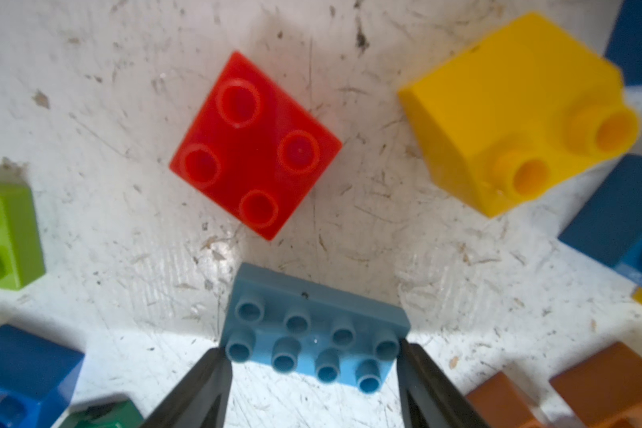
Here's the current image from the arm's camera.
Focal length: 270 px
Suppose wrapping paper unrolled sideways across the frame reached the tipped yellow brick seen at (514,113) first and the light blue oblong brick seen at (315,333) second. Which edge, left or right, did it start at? right
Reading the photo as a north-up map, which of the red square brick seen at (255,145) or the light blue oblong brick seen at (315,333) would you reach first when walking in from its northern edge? the red square brick
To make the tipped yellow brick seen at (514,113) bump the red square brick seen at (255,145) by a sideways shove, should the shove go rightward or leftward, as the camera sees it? leftward
